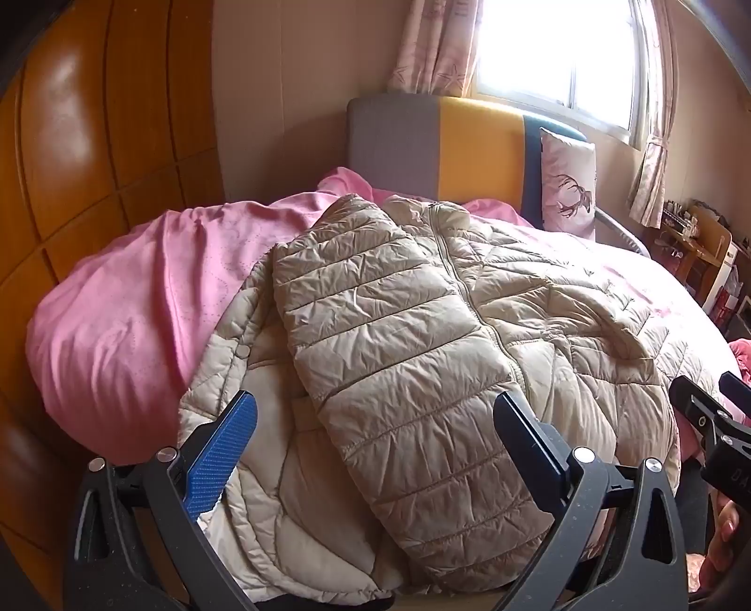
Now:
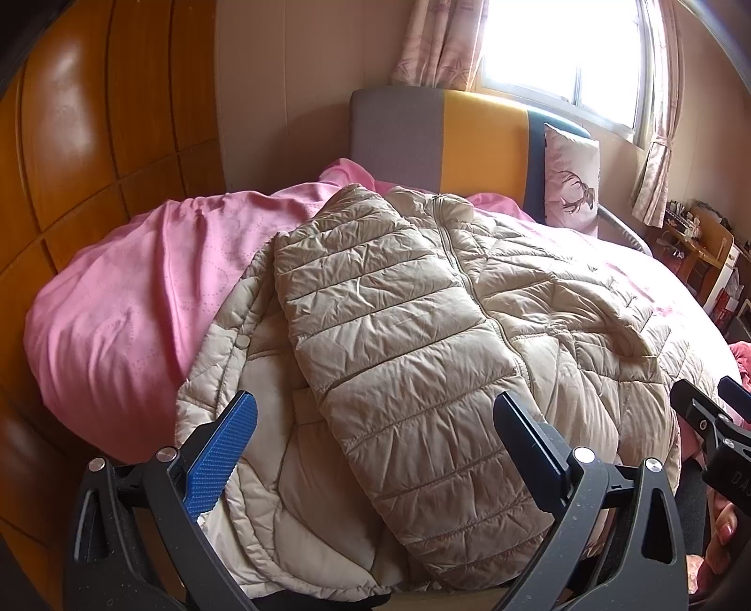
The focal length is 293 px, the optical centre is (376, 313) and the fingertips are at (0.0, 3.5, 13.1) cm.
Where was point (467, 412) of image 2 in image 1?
[463, 418]
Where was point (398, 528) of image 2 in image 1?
[396, 531]
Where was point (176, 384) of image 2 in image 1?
[178, 393]
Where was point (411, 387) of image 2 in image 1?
[407, 394]
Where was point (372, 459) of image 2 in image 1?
[370, 465]
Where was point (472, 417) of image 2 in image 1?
[467, 423]
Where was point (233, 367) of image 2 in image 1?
[234, 377]
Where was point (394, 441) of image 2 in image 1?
[391, 447]
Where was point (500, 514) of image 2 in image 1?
[497, 518]
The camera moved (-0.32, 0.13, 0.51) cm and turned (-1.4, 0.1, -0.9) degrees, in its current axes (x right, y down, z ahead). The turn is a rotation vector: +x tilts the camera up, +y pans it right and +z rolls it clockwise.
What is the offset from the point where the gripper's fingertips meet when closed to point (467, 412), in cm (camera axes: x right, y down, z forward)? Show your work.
Match in image 1: (463, 418)
Lens distortion: small
Without the rotation = (463, 418) rotated by (1.4, -0.1, 0.9) degrees = (460, 411)
Shift in x = 460 - 467 = -7 px, too small to triangulate
Depth ≈ 17.8 cm
Right of the camera ≈ 6.0 cm
Down from the camera ≈ 6.5 cm
From the fingertips = (right, down, depth) - fingertips = (6.0, 6.5, 17.8) - (0.0, 3.5, 13.1) = (6.0, 3.0, 4.7) cm
If I closed now, would that point be between the fingertips? no
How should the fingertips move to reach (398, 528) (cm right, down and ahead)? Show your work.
Match in image 1: (396, 531)
Lens distortion: too large to triangulate
Depth ≈ 16.0 cm
Right of the camera ≈ 1.5 cm
Down from the camera ≈ 14.7 cm
From the fingertips = (right, down, depth) - fingertips = (1.5, 14.7, 16.0) - (0.0, 3.5, 13.1) = (1.5, 11.2, 2.9) cm
If I closed now, would that point be between the fingertips? no
